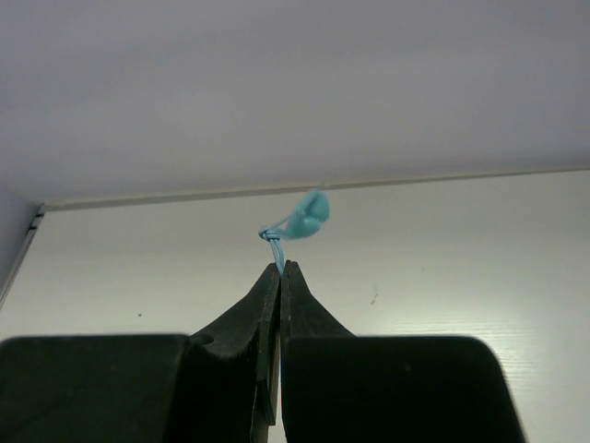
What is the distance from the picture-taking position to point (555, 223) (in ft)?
1.611

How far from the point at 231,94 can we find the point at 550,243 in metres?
0.461

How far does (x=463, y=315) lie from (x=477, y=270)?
0.065 meters

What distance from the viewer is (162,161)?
582 mm

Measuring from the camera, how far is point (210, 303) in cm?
54.7

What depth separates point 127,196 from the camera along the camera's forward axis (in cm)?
67.8

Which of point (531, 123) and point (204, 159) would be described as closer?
point (531, 123)

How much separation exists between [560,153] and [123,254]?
27.81 inches

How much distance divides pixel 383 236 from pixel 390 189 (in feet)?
0.279

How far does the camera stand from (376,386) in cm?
3.1

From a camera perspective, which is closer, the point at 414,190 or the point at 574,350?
the point at 574,350

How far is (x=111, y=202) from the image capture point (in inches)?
27.48

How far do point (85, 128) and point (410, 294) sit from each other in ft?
1.702

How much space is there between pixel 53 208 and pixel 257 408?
82.3cm

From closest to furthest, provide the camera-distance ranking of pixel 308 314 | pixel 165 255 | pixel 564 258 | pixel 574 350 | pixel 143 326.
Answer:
pixel 308 314 < pixel 574 350 < pixel 564 258 < pixel 143 326 < pixel 165 255

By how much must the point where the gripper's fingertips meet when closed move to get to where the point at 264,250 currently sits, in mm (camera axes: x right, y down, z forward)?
(-46, 22, 424)

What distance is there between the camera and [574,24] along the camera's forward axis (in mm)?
359

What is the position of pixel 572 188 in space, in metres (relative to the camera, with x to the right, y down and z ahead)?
(0.391, -0.050, 0.510)

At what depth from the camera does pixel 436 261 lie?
502mm

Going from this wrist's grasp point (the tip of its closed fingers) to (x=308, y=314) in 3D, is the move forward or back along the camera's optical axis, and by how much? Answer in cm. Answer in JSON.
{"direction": "back", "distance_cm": 5.7}

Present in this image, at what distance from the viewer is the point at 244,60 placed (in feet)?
1.363

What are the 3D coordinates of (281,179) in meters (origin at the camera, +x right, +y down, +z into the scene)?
(-0.025, -0.075, 0.610)

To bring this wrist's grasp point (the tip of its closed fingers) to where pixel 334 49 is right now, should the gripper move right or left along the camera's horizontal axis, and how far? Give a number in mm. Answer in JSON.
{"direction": "right", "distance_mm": 46}

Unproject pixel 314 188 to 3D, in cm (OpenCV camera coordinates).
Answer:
(3.0, -5.9, 60.5)

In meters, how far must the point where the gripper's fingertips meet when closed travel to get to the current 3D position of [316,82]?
0.345

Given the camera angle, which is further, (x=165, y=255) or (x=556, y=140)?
(x=165, y=255)

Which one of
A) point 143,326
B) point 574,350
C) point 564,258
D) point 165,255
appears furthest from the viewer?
point 165,255
